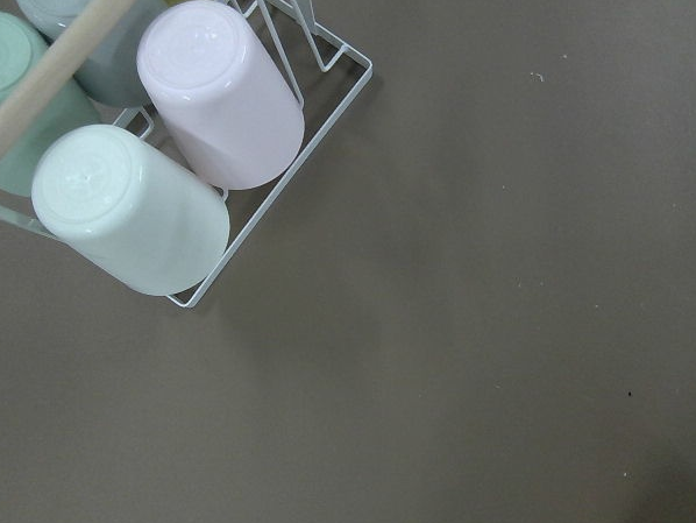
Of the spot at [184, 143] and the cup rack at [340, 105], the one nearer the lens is the spot at [184, 143].
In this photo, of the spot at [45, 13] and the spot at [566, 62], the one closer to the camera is the spot at [45, 13].
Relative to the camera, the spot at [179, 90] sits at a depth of 10.0 in.
